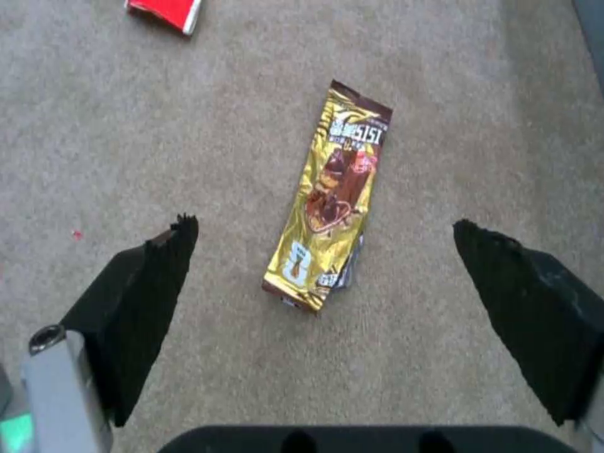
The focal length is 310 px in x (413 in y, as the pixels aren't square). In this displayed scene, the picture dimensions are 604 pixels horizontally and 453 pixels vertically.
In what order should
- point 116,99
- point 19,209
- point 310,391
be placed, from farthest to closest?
point 116,99
point 19,209
point 310,391

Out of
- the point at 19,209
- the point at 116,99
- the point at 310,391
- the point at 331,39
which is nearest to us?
the point at 310,391

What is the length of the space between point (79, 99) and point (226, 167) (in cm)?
18.1

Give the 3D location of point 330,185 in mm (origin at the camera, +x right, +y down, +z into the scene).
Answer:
(29, -32, 320)

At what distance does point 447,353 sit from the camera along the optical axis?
0.873 ft

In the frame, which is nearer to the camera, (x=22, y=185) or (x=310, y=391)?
(x=310, y=391)

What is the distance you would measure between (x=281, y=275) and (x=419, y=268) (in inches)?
5.37

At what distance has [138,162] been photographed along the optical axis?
0.316 meters

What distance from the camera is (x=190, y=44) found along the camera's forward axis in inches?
15.48

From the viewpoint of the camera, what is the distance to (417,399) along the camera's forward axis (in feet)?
0.819

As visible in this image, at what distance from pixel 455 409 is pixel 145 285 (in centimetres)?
25.5

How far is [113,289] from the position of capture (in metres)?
0.077

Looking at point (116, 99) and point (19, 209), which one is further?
point (116, 99)

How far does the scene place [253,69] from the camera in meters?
0.385

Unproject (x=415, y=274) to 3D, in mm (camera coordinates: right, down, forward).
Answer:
(108, 34, 294)

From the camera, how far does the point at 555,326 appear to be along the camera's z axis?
7.7cm

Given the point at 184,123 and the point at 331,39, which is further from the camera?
the point at 331,39

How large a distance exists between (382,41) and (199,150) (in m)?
0.277

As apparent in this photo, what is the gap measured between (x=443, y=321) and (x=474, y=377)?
4.1cm

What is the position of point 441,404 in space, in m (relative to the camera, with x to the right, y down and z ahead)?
(0.113, 0.109, 0.250)

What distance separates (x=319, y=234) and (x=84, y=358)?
23.4 centimetres

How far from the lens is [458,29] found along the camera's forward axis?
45.3cm

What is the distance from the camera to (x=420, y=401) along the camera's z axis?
0.818 feet
